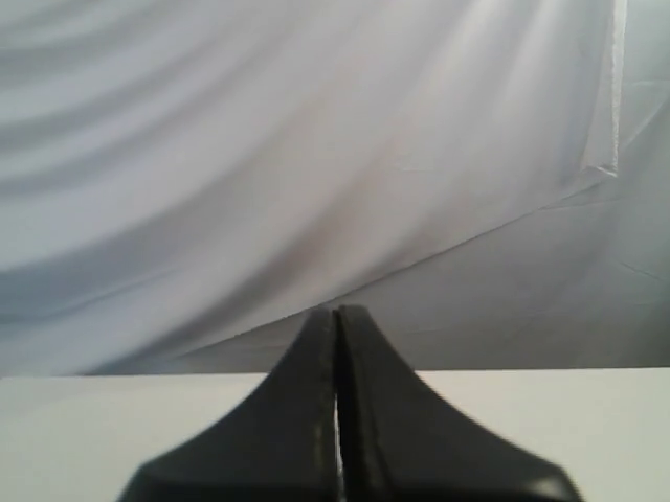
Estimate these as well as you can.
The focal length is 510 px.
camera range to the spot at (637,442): 60.8 cm
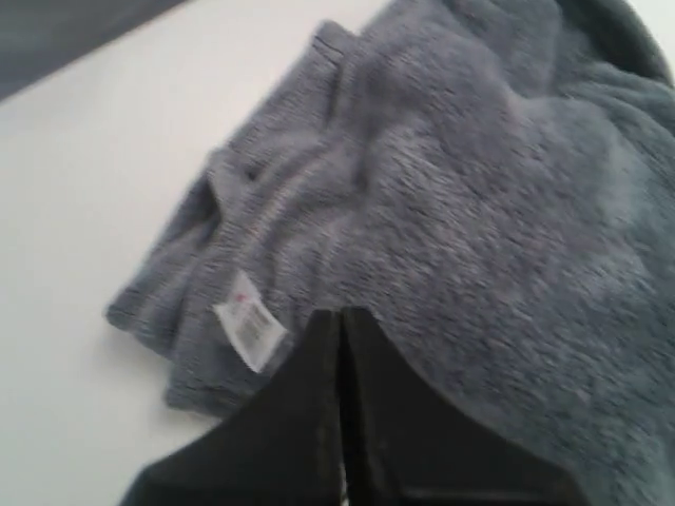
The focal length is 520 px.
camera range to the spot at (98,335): 31.8 cm
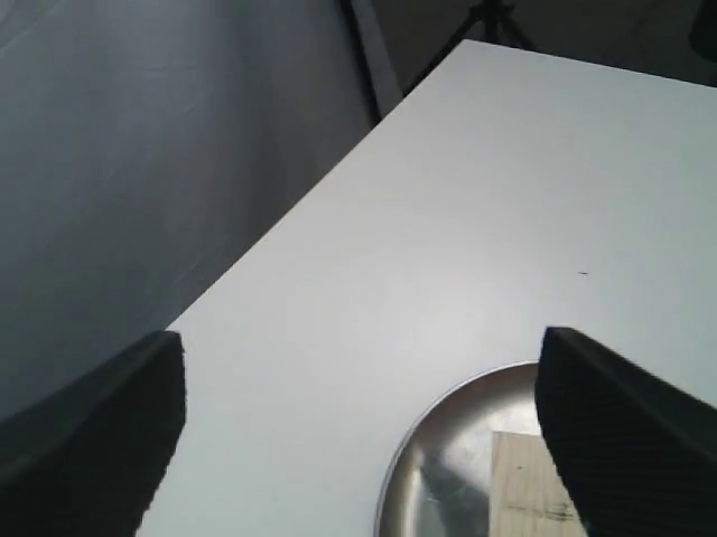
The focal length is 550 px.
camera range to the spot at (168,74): 94.0 cm
